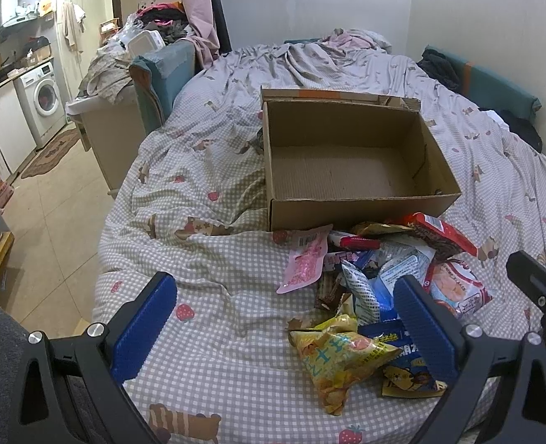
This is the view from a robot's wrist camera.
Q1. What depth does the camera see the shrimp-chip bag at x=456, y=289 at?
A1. ~22.2 cm.

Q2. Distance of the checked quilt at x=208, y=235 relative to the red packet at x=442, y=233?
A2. ~30.0 cm.

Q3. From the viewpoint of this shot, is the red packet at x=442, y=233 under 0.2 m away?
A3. No.

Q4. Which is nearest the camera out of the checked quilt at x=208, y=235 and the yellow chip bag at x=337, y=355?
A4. The yellow chip bag.

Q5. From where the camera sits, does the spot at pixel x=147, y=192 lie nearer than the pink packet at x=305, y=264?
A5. No.

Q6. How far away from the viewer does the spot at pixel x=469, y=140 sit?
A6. ~53.6 cm.

